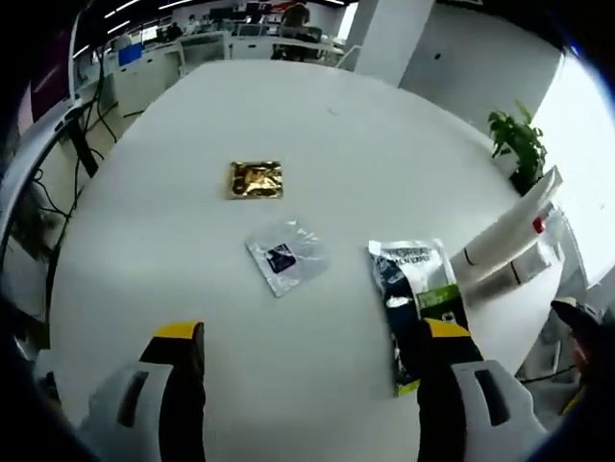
[INFO] deeper object, the gold sachet near <256, 180> vs the packet near <415, 298>: the gold sachet
[INFO] excess range of pixel <298, 130> relative to pixel <211, 194>: 104 mm
[INFO] deeper of pixel <306, 101> and the dark label near <285, 256>: pixel <306, 101>
[INFO] larger camera distance pixel <246, 206> or pixel <331, 166>: pixel <331, 166>
[INFO] viewer distance to pixel <356, 213>: 232 mm
[INFO] pixel <374, 355> depth: 147 mm
[INFO] d(the gold sachet near <256, 180>, the packet near <415, 298>): 220 mm
